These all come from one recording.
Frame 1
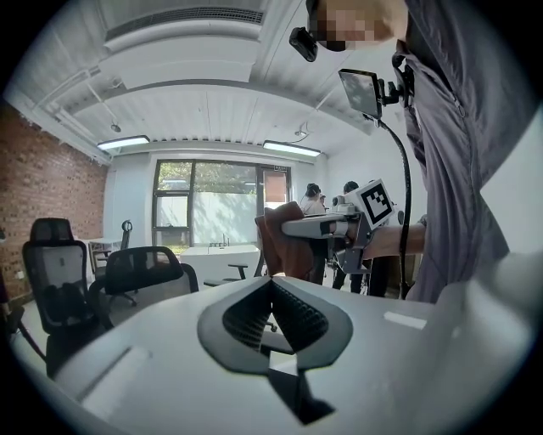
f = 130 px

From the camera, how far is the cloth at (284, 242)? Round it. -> 0.2 m
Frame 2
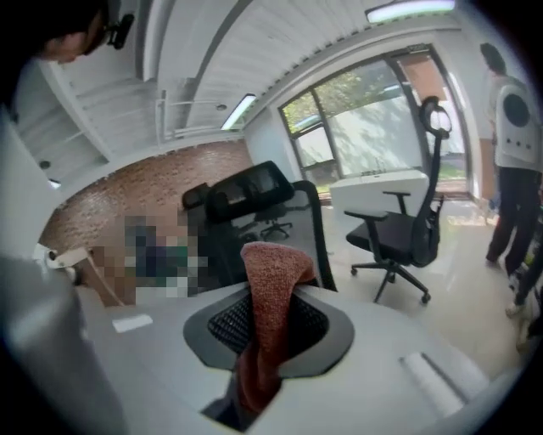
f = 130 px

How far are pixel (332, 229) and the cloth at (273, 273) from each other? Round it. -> 2.1 m
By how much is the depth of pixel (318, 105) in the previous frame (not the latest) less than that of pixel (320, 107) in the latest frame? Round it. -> 0.5 m
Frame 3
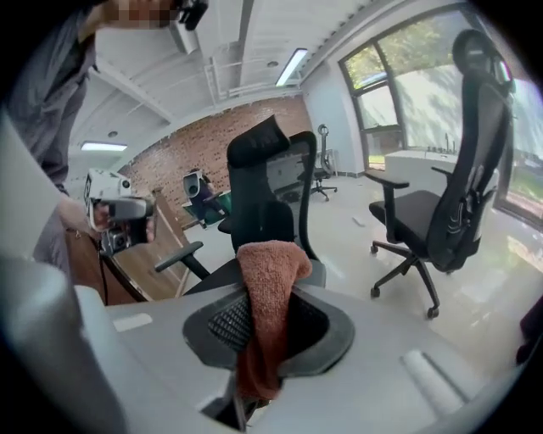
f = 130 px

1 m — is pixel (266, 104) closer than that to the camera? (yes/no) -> no
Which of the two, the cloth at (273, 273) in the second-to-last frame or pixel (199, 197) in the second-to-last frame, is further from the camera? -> pixel (199, 197) in the second-to-last frame
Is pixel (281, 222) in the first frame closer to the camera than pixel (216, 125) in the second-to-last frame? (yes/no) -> yes
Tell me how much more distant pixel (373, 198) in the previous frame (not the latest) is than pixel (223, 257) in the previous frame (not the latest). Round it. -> 1.1 m
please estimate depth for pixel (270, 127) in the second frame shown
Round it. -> 2.8 m
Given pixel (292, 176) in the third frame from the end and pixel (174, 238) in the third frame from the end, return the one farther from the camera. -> pixel (292, 176) in the third frame from the end
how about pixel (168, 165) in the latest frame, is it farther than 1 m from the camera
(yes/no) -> yes
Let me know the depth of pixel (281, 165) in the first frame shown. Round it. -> 3.3 m
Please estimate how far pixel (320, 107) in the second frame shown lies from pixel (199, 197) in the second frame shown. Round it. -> 2.9 m
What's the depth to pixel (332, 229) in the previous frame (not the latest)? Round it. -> 1.9 m
